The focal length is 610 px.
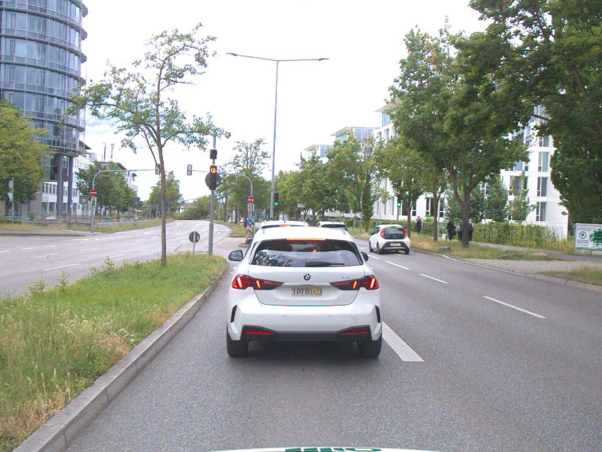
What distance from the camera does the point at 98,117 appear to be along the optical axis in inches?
624

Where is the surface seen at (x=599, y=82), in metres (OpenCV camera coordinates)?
(8.23, -3.76, 16.74)

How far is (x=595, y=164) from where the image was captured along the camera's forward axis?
3093cm

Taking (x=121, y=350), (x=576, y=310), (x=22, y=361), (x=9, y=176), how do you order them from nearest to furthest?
(x=22, y=361) < (x=121, y=350) < (x=576, y=310) < (x=9, y=176)

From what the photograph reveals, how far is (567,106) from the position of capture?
1921 cm

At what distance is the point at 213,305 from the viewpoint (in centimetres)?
1149

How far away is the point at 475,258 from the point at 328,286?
2160 cm

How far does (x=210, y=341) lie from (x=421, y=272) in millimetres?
12860

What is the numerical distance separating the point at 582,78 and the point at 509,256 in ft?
34.3

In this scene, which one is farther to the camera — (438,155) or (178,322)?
(438,155)

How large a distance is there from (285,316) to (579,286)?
11.5 metres

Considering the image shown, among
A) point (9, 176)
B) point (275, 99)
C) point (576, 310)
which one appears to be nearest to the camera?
point (576, 310)

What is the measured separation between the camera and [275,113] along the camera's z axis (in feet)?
127

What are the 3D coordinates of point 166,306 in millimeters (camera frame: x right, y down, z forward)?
(-2131, 1208, 9642)

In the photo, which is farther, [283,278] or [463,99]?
[463,99]

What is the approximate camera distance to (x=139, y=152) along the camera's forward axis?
17.0 meters

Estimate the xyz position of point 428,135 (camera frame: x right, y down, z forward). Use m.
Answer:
(6.89, -4.65, 32.75)

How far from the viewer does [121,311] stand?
8.93 m

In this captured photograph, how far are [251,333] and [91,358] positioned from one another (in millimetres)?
1559

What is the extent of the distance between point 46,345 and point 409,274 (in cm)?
1462

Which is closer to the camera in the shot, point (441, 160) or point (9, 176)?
point (441, 160)

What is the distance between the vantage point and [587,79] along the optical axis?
20351 millimetres

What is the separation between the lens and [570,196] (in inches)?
1311
